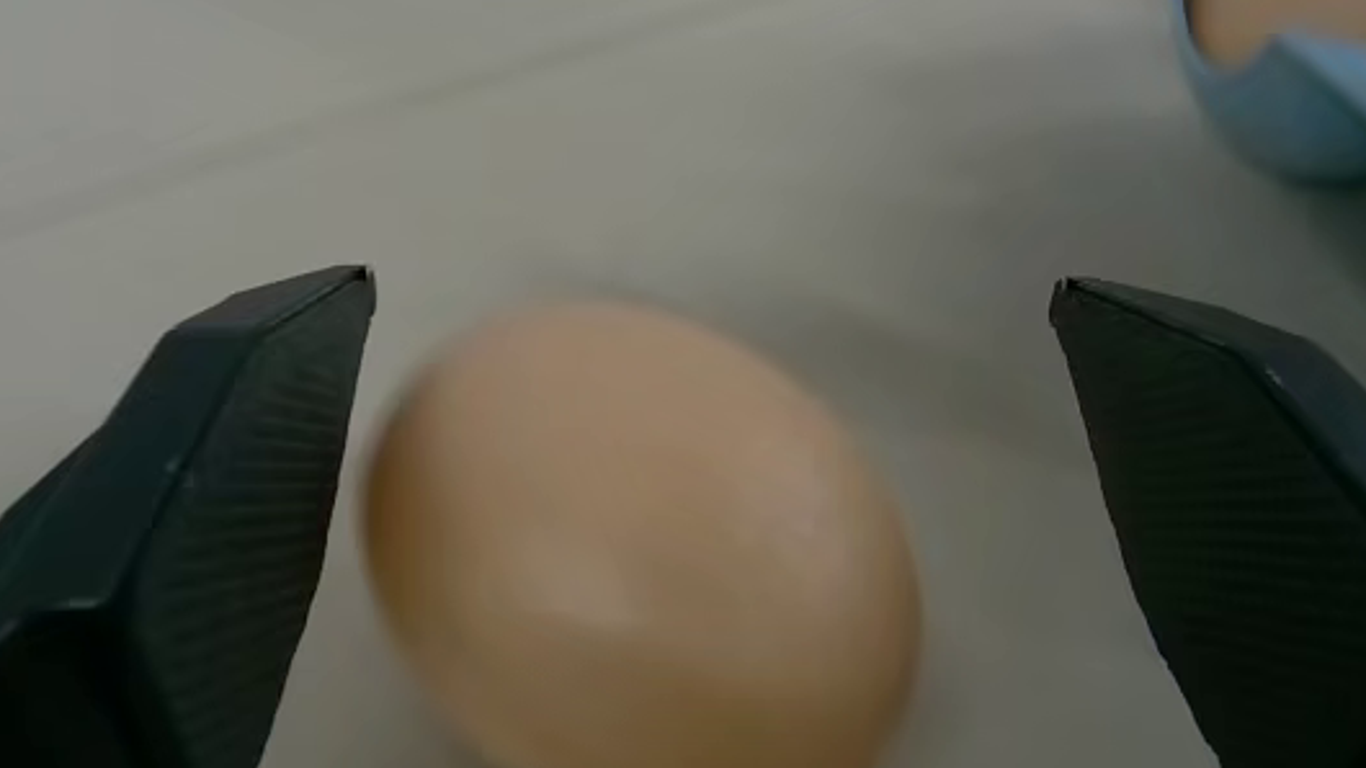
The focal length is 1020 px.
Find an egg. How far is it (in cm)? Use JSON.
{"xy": [637, 555], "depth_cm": 7.8}
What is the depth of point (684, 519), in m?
0.080
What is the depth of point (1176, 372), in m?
0.079
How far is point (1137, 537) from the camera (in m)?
0.082
